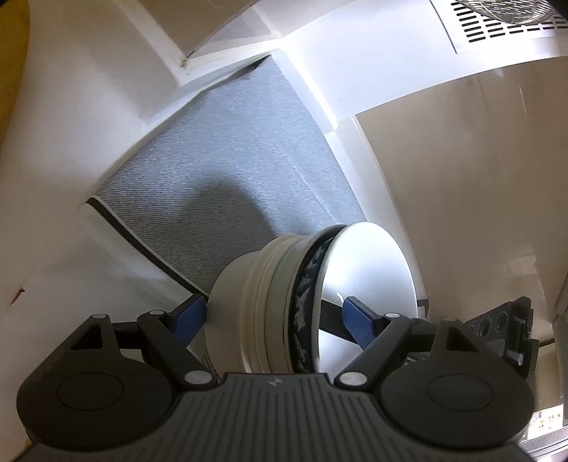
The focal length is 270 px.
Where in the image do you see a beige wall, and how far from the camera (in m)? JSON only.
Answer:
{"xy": [479, 185], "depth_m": 0.448}

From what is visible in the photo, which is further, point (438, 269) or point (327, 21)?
point (438, 269)

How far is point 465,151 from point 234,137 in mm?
480

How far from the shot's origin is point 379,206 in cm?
57.7

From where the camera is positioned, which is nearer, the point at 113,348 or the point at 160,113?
the point at 113,348

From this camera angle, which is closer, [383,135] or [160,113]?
[160,113]

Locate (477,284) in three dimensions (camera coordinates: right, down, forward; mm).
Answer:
(640, 145, 646)

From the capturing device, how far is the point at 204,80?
168 millimetres

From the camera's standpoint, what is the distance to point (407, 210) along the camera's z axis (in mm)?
576

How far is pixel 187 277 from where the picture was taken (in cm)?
16.5

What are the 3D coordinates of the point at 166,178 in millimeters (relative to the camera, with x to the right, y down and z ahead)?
(-74, -41, 160)

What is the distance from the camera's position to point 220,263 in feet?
0.623

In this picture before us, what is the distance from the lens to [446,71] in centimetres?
23.0

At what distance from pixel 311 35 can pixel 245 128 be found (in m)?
0.175

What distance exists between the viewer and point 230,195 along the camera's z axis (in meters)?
0.207

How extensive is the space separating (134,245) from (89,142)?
0.071m

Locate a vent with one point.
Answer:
(495,24)

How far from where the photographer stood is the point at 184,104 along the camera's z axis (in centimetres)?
17.7

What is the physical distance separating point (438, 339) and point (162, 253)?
6.04 inches

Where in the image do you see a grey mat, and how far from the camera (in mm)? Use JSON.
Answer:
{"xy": [227, 185], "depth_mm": 206}
